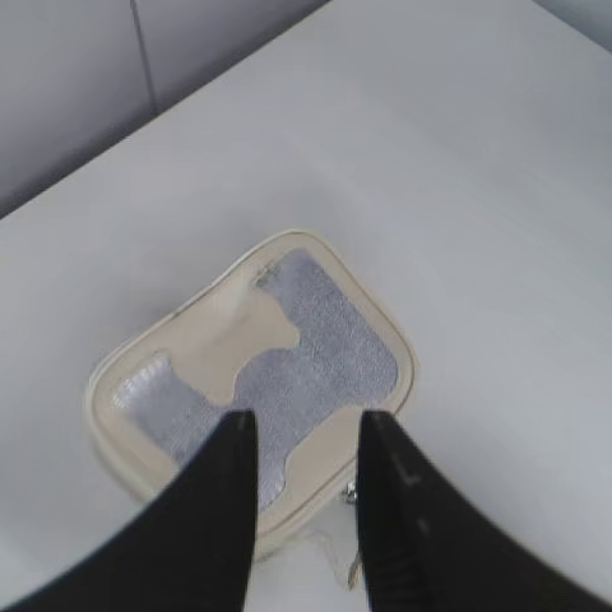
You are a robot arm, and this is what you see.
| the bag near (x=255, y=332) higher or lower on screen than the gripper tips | higher |
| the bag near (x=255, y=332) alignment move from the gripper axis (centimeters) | 2.6 left, 8.6 down |
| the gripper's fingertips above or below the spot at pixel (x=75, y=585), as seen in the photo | above |
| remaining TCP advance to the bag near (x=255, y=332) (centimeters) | 23.4 |
